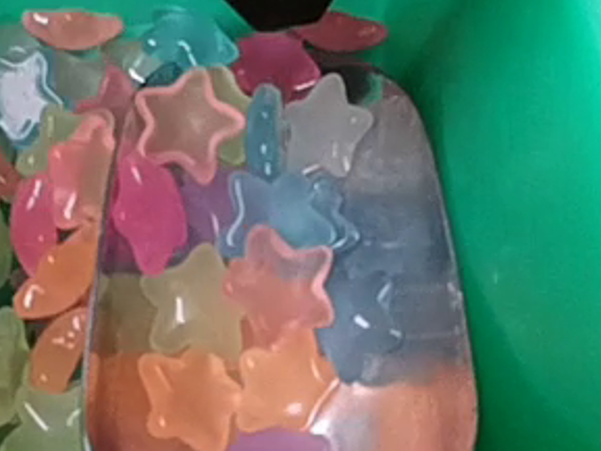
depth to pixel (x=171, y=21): 151 millimeters
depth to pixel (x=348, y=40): 151 millimeters
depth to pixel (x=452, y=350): 103 millimeters
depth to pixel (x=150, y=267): 111 millimeters
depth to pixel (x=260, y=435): 97 millimeters
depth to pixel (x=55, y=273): 139 millimeters
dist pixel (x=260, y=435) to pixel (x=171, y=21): 95 millimeters
